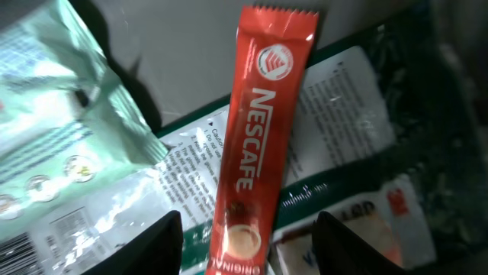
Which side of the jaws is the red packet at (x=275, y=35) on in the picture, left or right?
right

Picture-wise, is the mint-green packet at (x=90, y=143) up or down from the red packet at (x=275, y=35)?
down

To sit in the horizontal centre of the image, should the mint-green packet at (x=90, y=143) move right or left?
right

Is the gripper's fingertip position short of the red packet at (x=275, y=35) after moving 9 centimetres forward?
No

